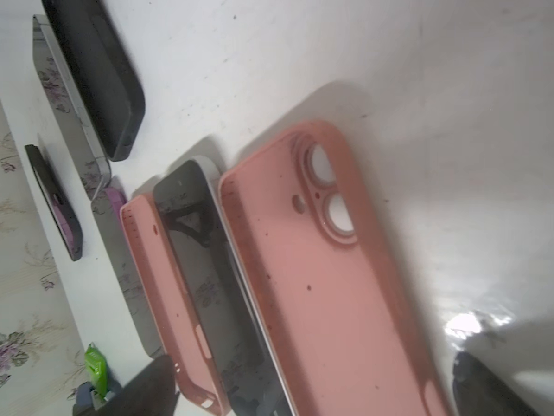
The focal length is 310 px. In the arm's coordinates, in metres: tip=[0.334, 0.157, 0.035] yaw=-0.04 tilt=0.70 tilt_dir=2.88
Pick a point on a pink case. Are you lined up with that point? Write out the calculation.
Pink case: pixel (341, 304)
Going straight down, the gripper lands at: (361, 319)
Gap right in the image ≈ -0.009 m
Gap up in the image ≈ 0.002 m
Image right, in the arm's axes = (cos(yaw), sin(yaw)) = (cos(-0.04), sin(-0.04)) = (0.999, -0.040)
Image up, in the arm's axes = (-sin(yaw), cos(yaw)) = (0.040, 0.999)
Move = gap right × image right + gap up × image up = -0.009 × (0.999, -0.040) + 0.002 × (0.040, 0.999) = (-0.009, 0.002) m
New position = tip + move = (0.334, 0.157) + (-0.009, 0.002) = (0.325, 0.159) m
Distance to move = √((-0.009)² + 0.002²) = 0.009 m
Lined up (within 0.02 m)? 0.009 < 0.02, so yes
